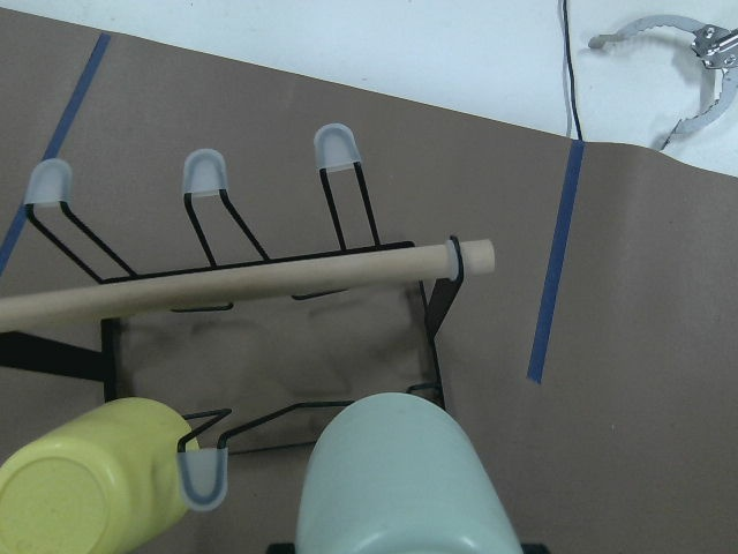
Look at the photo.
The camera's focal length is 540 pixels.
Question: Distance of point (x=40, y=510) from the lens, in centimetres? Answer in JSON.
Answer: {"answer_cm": 21.0}

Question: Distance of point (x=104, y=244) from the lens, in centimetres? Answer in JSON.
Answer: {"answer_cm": 40.6}

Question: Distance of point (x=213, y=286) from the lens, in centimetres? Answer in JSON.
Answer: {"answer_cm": 21.0}

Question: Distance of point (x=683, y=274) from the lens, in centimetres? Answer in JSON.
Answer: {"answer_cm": 39.4}

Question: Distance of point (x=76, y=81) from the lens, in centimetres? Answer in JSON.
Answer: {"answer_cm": 44.3}

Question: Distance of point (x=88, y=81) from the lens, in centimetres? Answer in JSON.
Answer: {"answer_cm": 44.2}

